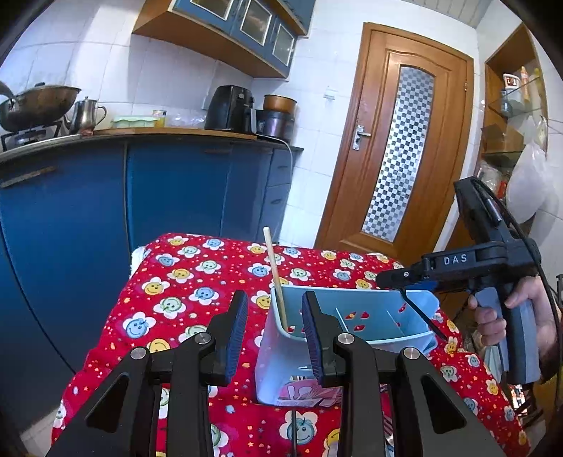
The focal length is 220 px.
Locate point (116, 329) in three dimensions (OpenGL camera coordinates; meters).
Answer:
(-0.191, -0.114, -0.180)

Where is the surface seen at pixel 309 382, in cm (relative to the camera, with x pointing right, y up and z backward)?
(2.3, -11.8, -13.8)

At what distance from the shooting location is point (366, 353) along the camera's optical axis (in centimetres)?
6.4

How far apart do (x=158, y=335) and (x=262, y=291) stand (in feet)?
0.546

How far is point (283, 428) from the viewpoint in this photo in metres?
0.135

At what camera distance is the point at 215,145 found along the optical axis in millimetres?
748

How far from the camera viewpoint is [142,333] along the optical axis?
19.0 cm

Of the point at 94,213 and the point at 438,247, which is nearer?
the point at 94,213

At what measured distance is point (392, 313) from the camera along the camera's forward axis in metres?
0.213

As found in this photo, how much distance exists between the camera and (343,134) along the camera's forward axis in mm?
1363

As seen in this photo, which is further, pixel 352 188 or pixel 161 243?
pixel 352 188

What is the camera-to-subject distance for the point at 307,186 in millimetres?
1581

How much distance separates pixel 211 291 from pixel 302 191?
1.385 metres

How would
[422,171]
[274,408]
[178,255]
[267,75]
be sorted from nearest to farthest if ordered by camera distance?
[274,408], [178,255], [422,171], [267,75]

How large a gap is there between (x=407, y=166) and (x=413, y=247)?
0.570 meters

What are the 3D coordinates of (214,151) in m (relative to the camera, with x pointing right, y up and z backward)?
(-0.246, 0.290, -0.756)

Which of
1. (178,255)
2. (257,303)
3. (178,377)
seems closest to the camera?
(178,377)

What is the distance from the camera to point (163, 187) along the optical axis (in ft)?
1.974

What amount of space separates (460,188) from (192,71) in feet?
4.525

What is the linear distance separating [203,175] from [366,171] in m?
1.078

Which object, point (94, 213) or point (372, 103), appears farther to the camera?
point (372, 103)

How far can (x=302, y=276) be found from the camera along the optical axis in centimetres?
38.1

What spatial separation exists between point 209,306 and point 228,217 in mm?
776
